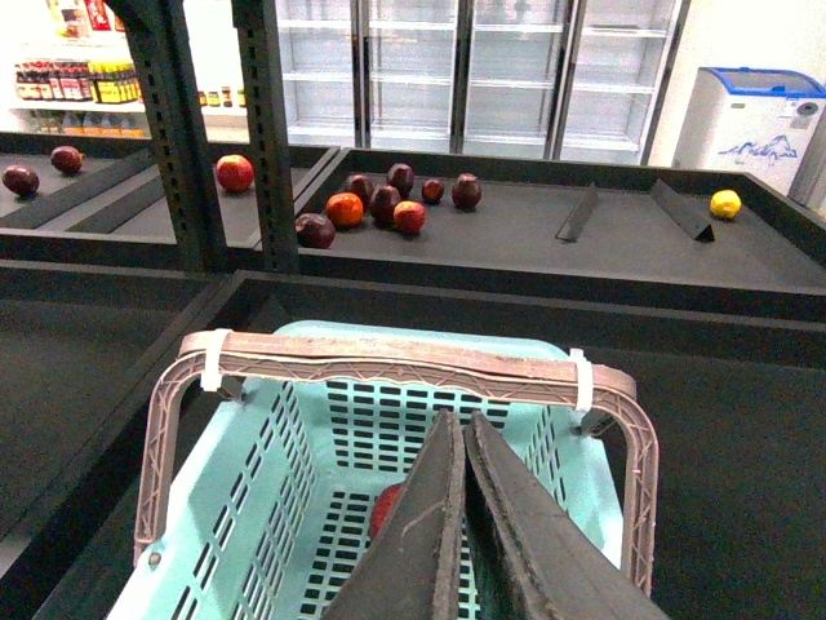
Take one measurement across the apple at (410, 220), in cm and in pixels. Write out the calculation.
Actual size ≈ 7.7 cm
Edges: (410, 200), (410, 233)
Size in pixels = 233 - 200 = 33 px
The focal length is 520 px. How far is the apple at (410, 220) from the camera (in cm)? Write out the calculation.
Depth = focal length * actual size / size in pixels = 520 * 7.7 / 33 = 121.3 cm
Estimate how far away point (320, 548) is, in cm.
51.0
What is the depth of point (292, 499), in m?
0.505
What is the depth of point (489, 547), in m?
0.073
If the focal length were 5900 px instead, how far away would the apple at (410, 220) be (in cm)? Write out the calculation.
Depth = focal length * actual size / size in pixels = 5900 * 7.7 / 33 = 1376.7 cm
